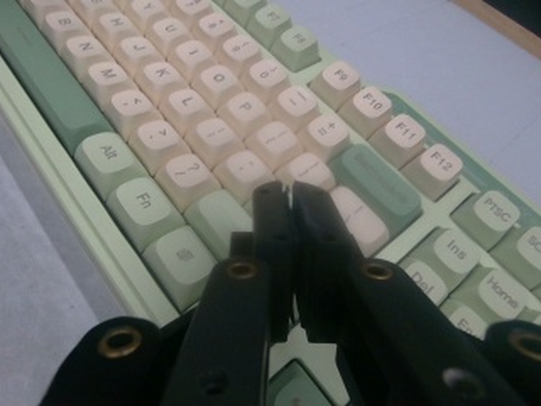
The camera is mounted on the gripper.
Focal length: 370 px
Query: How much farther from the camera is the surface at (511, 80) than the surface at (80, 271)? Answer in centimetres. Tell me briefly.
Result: Looks like 14.5 cm.
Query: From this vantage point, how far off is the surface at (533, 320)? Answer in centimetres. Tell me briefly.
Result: Approximately 11.7 cm.
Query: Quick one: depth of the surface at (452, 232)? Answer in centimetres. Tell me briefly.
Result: Close to 13.2 cm.
